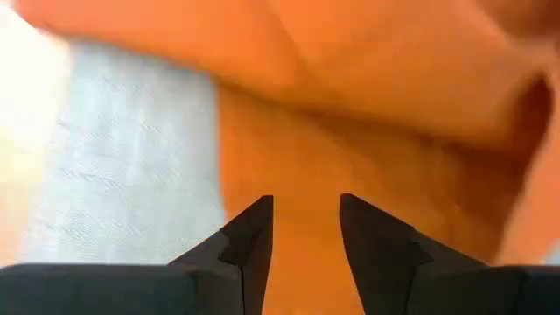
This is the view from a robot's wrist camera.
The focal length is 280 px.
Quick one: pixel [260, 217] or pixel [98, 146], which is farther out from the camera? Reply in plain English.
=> I think pixel [98, 146].
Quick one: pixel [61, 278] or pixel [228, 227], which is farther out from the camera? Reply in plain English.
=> I think pixel [228, 227].
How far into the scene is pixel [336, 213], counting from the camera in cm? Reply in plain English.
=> That's 16.6cm.
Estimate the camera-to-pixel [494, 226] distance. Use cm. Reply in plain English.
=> Around 16.1cm.
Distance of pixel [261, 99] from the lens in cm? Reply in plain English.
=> 16.3cm from the camera.
